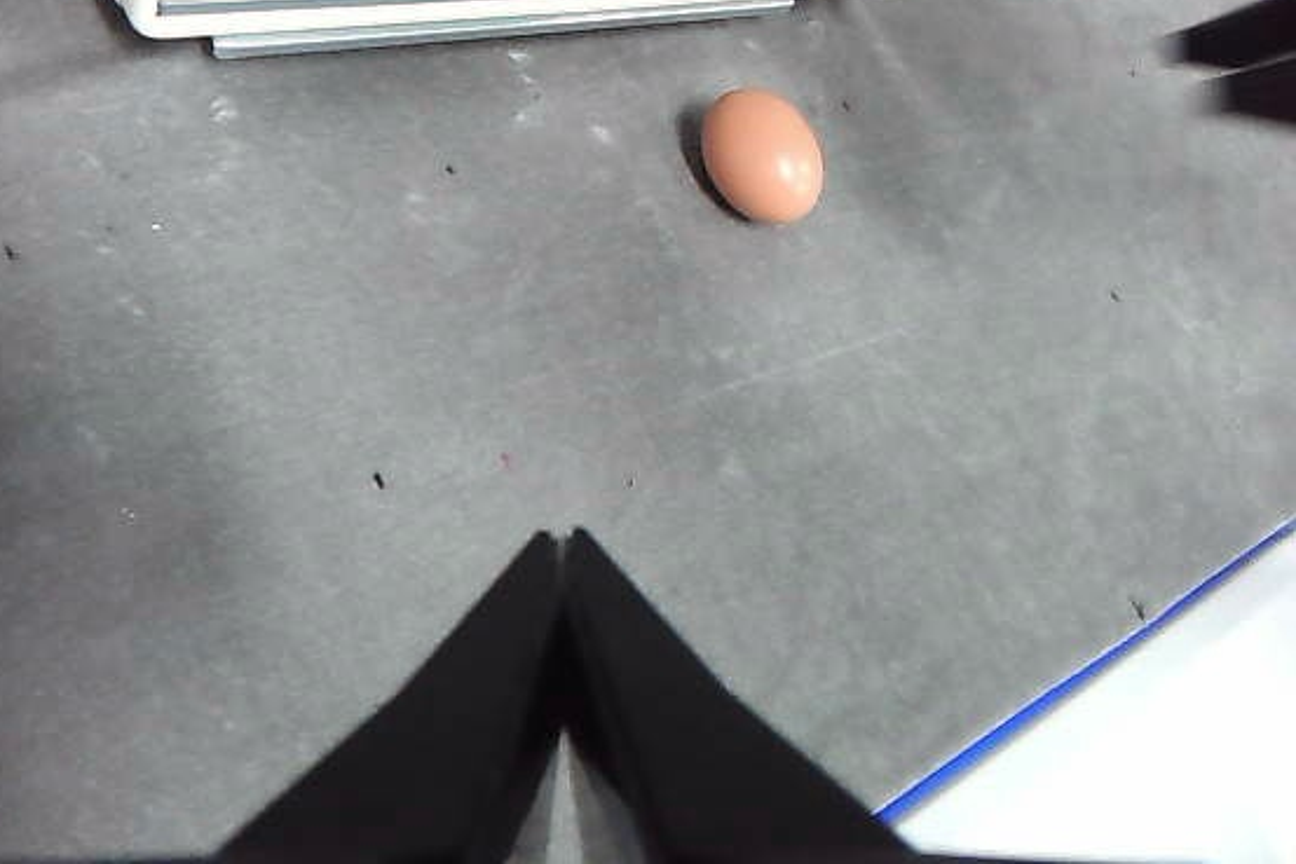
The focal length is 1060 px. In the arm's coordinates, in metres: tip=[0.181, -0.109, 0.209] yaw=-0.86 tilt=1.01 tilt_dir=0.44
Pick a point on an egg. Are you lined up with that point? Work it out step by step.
Egg: pixel (762, 155)
Where the gripper would land, going straight down: (278, 816)
Gap right in the image ~ 0.149 m
Gap up in the image ~ 0.242 m
Image right, in the arm's axes = (cos(yaw), sin(yaw)) = (cos(-0.86), sin(-0.86)) = (0.652, -0.758)
Image up, in the arm's axes = (-sin(yaw), cos(yaw)) = (0.758, 0.652)
Move = gap right * image right + gap up * image up = 0.149 * (0.652, -0.758) + 0.242 * (0.758, 0.652) = (0.281, 0.045) m
Target = tip + move = (0.181, -0.109) + (0.281, 0.045) = (0.462, -0.064) m
Distance to move = sqrt(0.281**2 + 0.045**2) = 0.285 m
Lined up (within 0.02 m)? 0.285 >= 0.02, so no
